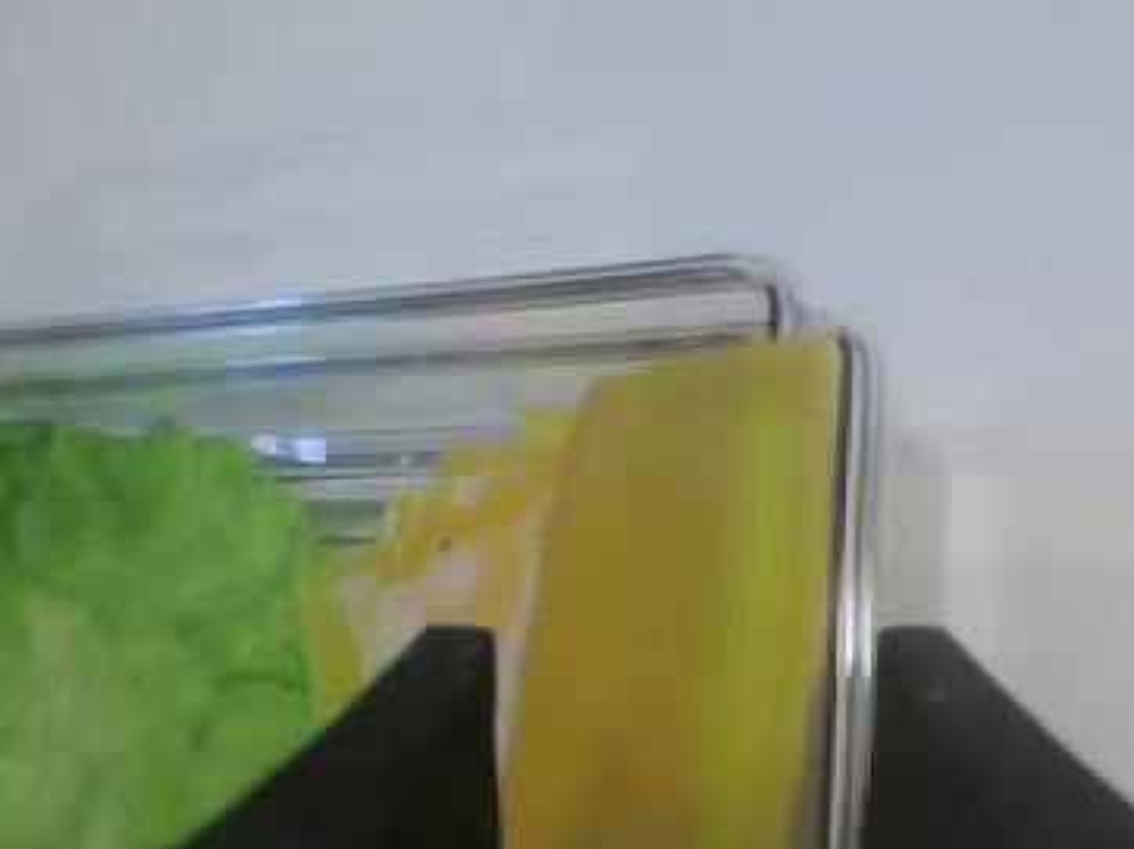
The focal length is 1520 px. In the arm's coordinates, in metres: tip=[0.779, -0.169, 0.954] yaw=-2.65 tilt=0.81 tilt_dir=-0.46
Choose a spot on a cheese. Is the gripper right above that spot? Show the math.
Cheese: at (668, 756)
Going straight down, the gripper lands at: (1102, 779)
Offset right in the picture: about -0.028 m
Offset up in the picture: about 0.000 m
Picture right, in the arm's axes = (cos(yaw), sin(yaw)) = (cos(-2.65), sin(-2.65)) = (-0.882, -0.472)
Picture up, in the arm's axes = (-sin(yaw), cos(yaw)) = (0.472, -0.882)
Move = offset right * picture right + offset up * picture up = -0.028 * (-0.882, -0.472) + 0.000 * (0.472, -0.882) = (0.025, 0.013) m
Target = tip + move = (0.779, -0.169) + (0.025, 0.013) = (0.804, -0.156) m
Distance to move = sqrt(0.025^2 + 0.013^2) = 0.028 m
Lined up (within 0.02 m)? 0.028 >= 0.02, so no
